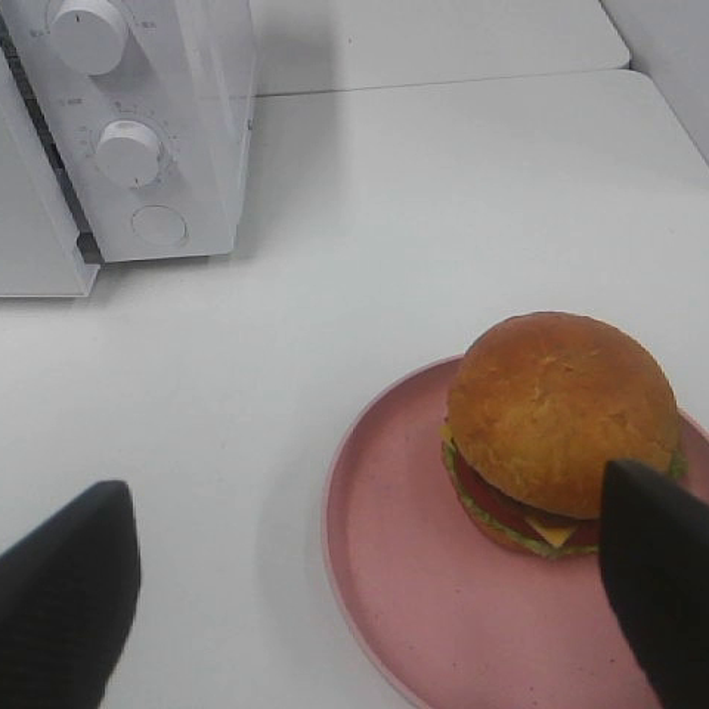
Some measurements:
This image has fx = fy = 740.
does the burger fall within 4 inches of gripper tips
no
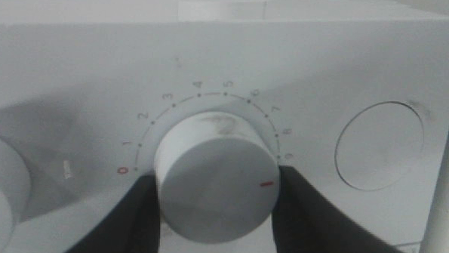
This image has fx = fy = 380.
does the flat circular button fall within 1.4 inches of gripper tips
no
